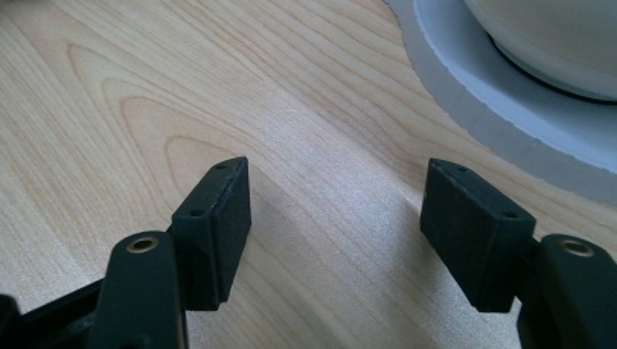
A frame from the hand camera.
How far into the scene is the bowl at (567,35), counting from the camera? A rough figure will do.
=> About 8 cm.
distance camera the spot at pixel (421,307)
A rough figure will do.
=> About 9 cm.
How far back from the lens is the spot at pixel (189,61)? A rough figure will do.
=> About 14 cm.
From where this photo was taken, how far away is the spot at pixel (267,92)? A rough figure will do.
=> About 13 cm.
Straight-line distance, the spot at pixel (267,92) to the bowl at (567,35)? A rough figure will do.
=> About 10 cm.
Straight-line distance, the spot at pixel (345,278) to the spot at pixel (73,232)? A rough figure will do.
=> About 9 cm.
